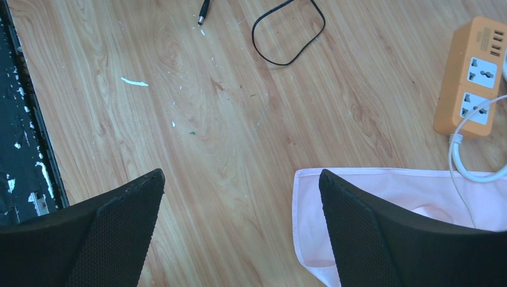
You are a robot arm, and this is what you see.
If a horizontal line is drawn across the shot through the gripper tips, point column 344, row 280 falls below it.
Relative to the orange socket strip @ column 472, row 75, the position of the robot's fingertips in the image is lower.
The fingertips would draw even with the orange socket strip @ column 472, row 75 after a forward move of 19.2 cm.
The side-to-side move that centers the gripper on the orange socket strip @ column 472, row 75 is 28.5 cm right.
